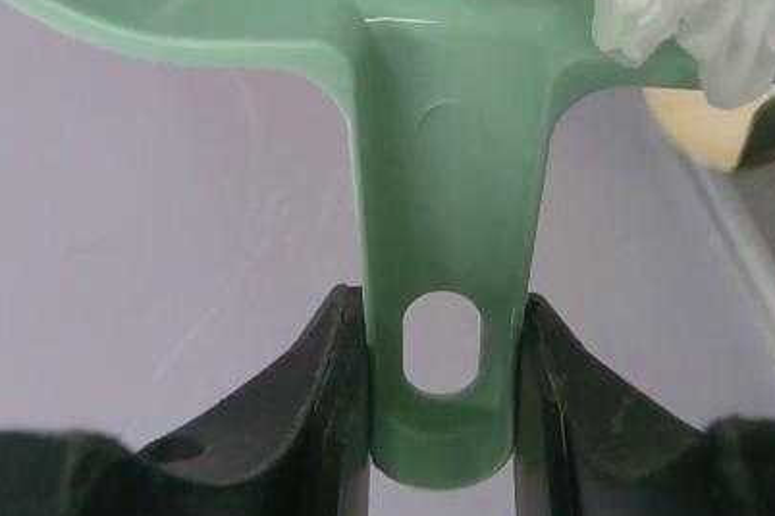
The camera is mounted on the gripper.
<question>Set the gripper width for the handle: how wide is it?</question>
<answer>1.0 inches</answer>
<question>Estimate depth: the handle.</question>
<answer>4.2 inches</answer>
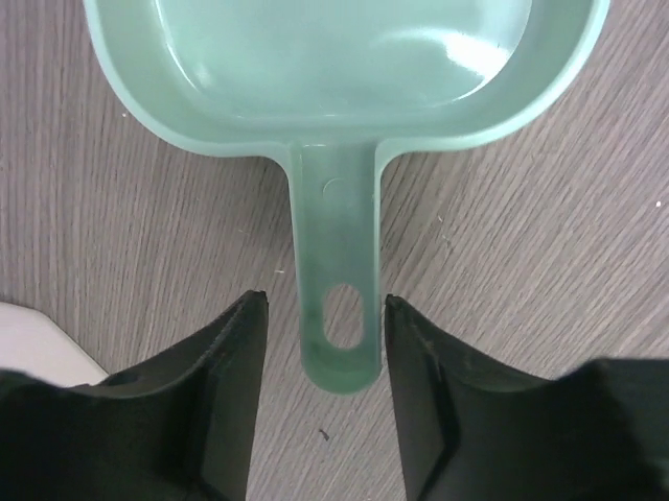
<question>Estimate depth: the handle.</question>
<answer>4.7 inches</answer>
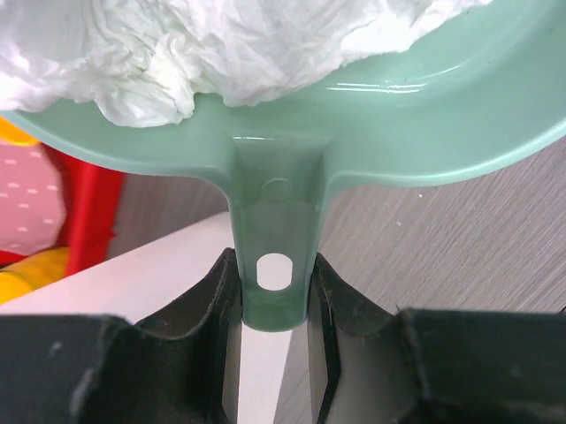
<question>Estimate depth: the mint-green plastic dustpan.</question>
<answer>3.6 inches</answer>
